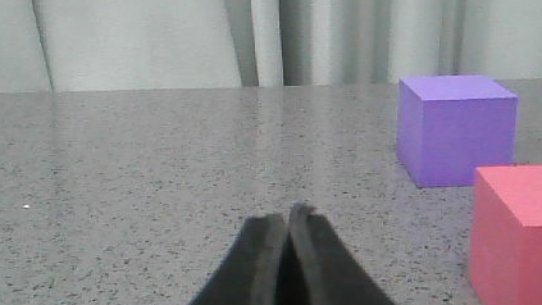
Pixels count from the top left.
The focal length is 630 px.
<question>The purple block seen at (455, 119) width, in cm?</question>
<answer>~8.0cm.</answer>
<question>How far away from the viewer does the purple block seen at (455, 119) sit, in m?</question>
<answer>~0.397m.</answer>
